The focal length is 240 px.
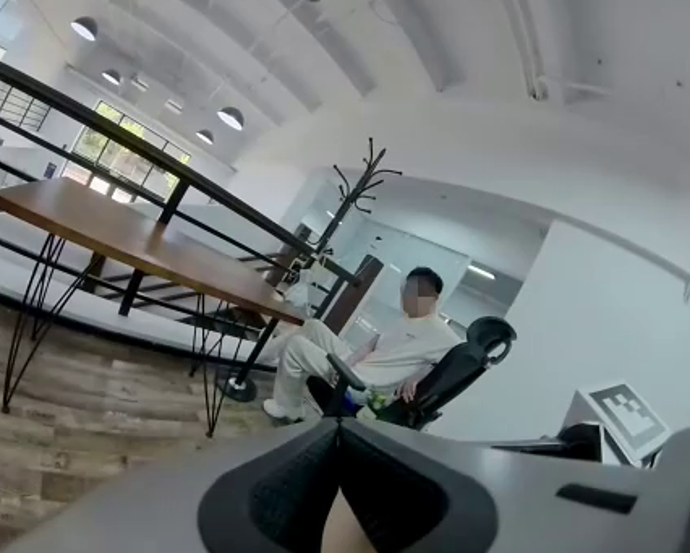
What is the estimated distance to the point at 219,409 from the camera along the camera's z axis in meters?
1.10

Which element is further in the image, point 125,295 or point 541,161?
point 541,161

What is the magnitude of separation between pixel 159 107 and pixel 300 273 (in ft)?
19.91

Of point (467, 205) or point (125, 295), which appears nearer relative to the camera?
point (125, 295)

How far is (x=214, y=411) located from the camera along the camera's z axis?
0.99 metres

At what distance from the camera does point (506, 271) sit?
3.32m

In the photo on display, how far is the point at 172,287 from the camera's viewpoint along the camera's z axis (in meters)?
1.29

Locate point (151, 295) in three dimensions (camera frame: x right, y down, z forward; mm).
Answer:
(-1126, 88, 1206)

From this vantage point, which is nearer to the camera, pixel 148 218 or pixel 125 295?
pixel 148 218

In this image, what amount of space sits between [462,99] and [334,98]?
261.6 centimetres

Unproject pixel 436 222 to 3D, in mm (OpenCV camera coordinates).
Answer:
(1623, -972, 4251)

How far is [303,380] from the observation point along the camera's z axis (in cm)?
132.9

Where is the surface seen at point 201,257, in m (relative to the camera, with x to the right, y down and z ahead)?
(-0.543, -0.083, 0.858)

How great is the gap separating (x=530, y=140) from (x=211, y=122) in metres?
6.50

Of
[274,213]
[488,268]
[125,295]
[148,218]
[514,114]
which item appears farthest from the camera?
[274,213]

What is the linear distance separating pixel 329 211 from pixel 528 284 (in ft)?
13.17

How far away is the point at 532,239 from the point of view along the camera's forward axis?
321.3 centimetres

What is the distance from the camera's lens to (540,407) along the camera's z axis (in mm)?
1097

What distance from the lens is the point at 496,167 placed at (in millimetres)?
1907

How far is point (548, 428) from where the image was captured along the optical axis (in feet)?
3.34

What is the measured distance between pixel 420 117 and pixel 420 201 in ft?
6.43

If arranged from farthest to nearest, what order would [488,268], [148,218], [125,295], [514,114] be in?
[488,268] → [514,114] → [125,295] → [148,218]

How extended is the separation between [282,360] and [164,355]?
0.73 m
